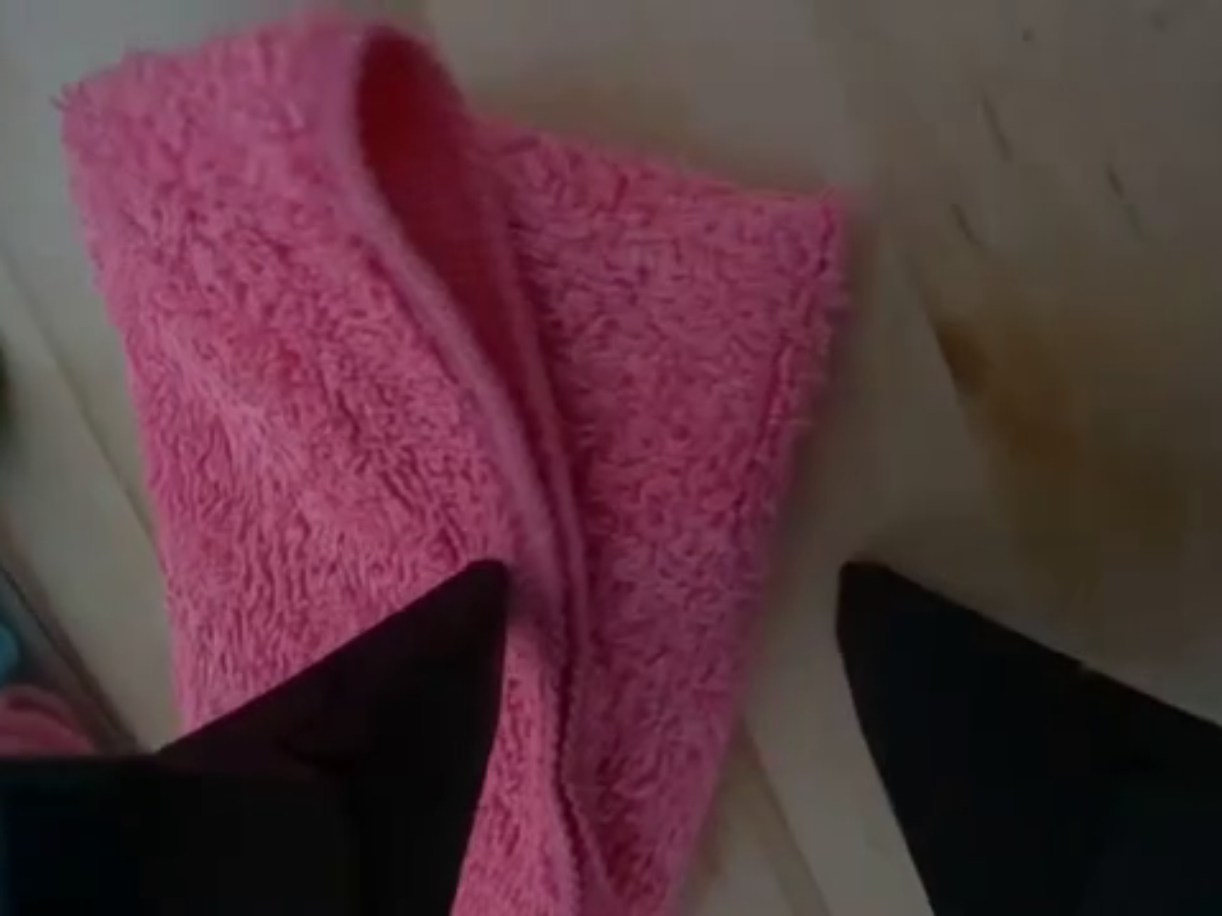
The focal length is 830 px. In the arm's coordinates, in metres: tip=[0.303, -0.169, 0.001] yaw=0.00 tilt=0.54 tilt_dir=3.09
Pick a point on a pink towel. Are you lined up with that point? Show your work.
Pink towel: at (485, 384)
Where the gripper would land: (692, 611)
Error right in the image: about -0.025 m
Error up in the image: about 0.030 m
Image right, in the arm's axes = (cos(yaw), sin(yaw)) = (cos(0.00), sin(0.00)) = (1.000, 0.000)
Image up, in the arm's axes = (-sin(yaw), cos(yaw)) = (0.000, 1.000)
Move = error right * image right + error up * image up = -0.025 * (1.000, 0.000) + 0.030 * (0.000, 1.000) = (-0.025, 0.030) m
New position = tip + move = (0.303, -0.169) + (-0.025, 0.030) = (0.278, -0.139) m
Length of the move = sqrt((-0.025)^2 + 0.030^2) = 0.039 m
Lined up (within 0.02 m)? 0.039 >= 0.02, so no
